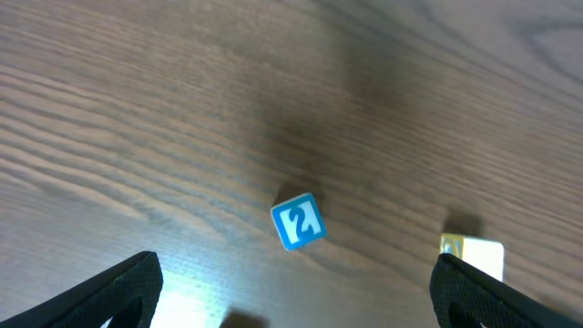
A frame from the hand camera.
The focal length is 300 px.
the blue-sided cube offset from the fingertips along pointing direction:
9 cm
